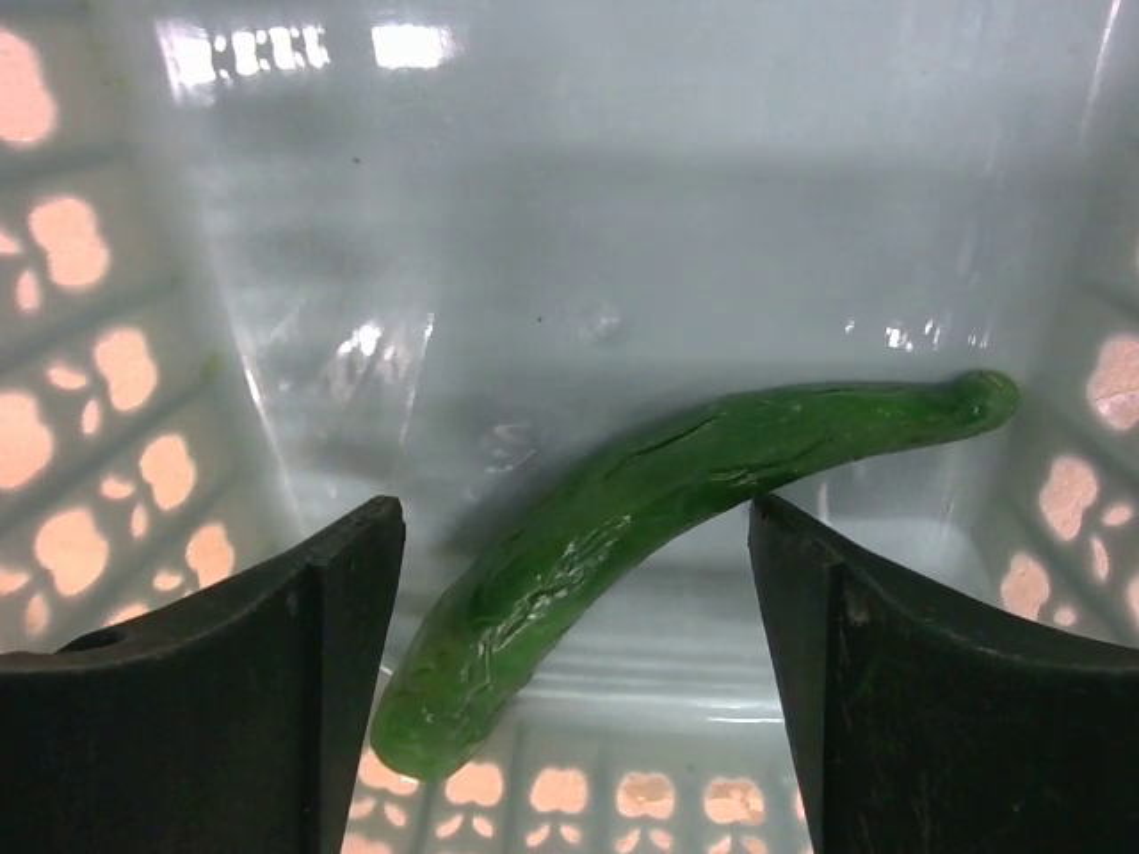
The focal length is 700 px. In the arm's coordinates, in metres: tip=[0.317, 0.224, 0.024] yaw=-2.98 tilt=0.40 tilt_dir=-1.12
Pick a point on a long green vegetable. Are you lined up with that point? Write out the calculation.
Long green vegetable: pixel (693, 465)
Going straight down, the gripper lands at: (575, 510)
Error right in the image: about 0.023 m
Error up in the image: about 0.018 m
Image right, in the arm's axes = (cos(yaw), sin(yaw)) = (cos(-2.98), sin(-2.98)) = (-0.987, -0.161)
Image up, in the arm's axes = (-sin(yaw), cos(yaw)) = (0.161, -0.987)
Move = error right * image right + error up * image up = 0.023 * (-0.987, -0.161) + 0.018 * (0.161, -0.987) = (-0.020, -0.021) m
New position = tip + move = (0.317, 0.224) + (-0.020, -0.021) = (0.297, 0.203) m
Distance to move = sqrt((-0.020)^2 + (-0.021)^2) = 0.029 m
Lined up (within 0.02 m)? 0.029 >= 0.02, so no
